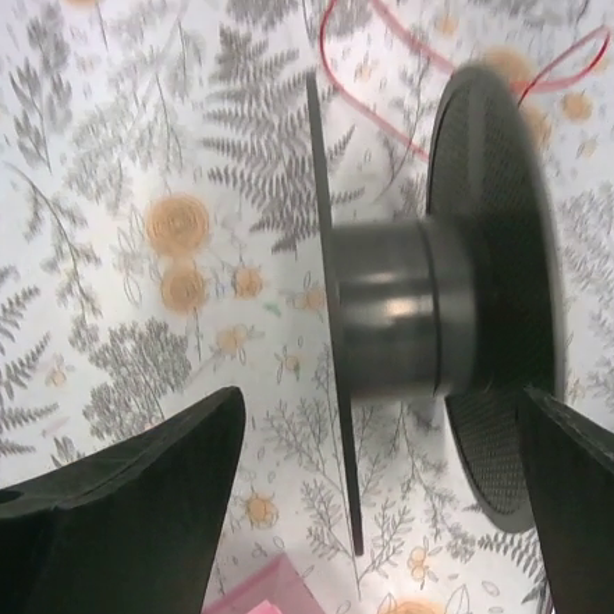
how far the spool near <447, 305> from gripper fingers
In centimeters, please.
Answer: 7.1 cm
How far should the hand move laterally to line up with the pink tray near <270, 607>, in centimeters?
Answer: left 5.3 cm
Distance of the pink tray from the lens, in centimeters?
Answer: 25.7 cm
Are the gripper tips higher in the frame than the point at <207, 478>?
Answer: yes
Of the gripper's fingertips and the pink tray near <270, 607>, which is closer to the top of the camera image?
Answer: the gripper's fingertips
